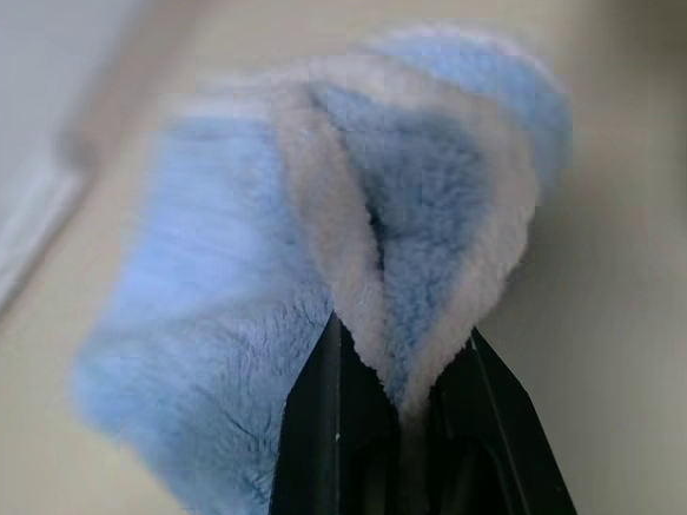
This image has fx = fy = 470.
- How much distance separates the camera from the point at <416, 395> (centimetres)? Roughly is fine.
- Looks like 7 centimetres.
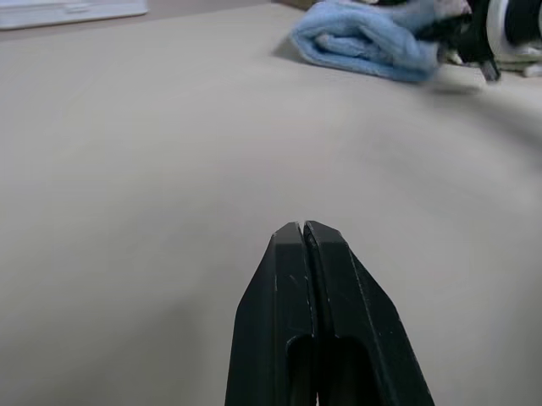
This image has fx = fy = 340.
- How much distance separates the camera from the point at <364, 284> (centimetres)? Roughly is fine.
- Looks like 7 centimetres.
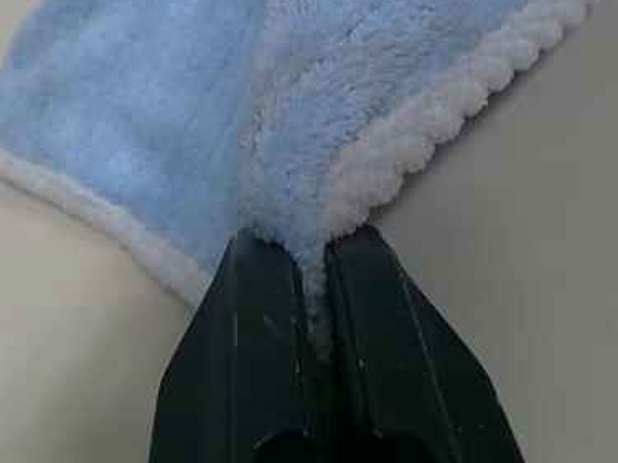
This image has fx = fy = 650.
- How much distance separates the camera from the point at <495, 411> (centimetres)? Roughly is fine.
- Looks like 7 centimetres.
